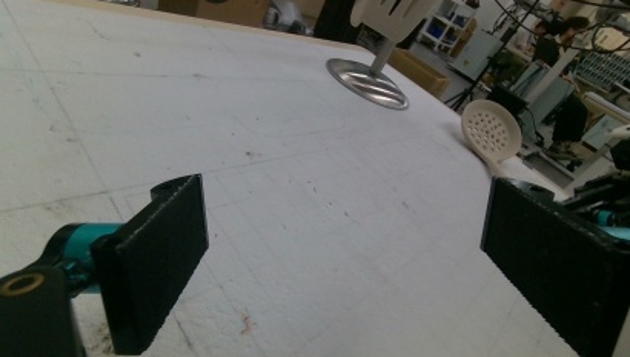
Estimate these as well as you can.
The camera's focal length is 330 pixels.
Query: Depth to the spot at pixel (540, 60), please.
Result: 121.0 in
Query: Along the viewing direction, how far away is the spot at pixel (226, 105)?
Result: 12.0 in
Query: am i right that the spot at pixel (337, 91) is further from camera than the spot at pixel (11, 14)
Result: Yes
Query: What is the direct line distance between the spot at pixel (521, 79) and the spot at pixel (226, 105)?
Result: 143.0 in
Query: depth of the spot at pixel (205, 193)
Result: 8.5 in
Query: For this image, determine the depth of the spot at pixel (437, 176).
Result: 15.2 in
